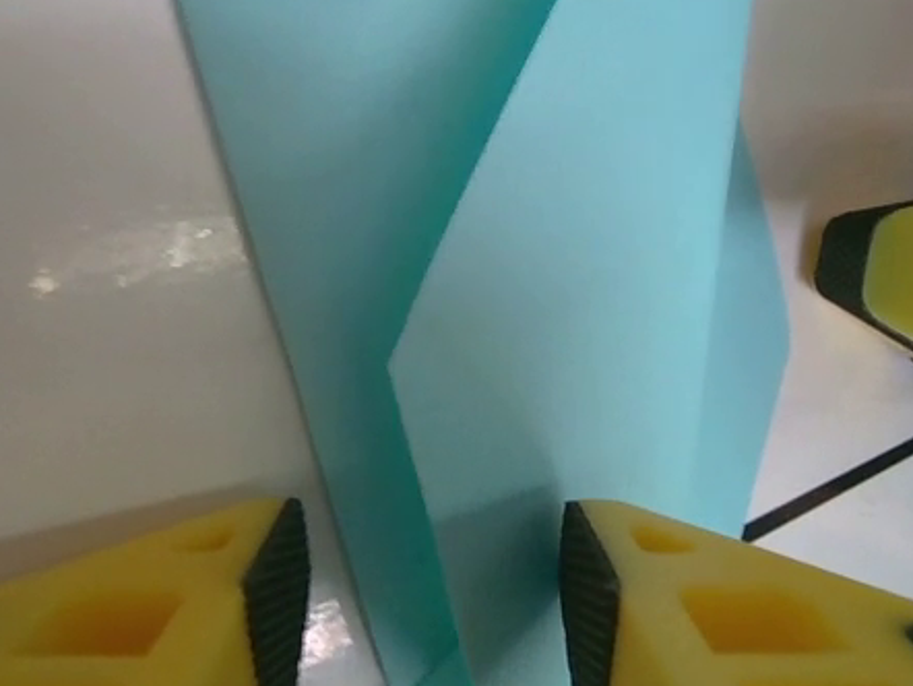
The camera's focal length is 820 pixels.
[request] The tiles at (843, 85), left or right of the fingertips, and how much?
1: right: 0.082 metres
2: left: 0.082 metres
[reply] 1
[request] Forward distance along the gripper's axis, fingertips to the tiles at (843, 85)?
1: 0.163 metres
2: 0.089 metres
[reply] 2
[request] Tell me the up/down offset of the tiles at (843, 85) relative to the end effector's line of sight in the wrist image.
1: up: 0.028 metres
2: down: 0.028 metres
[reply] 1
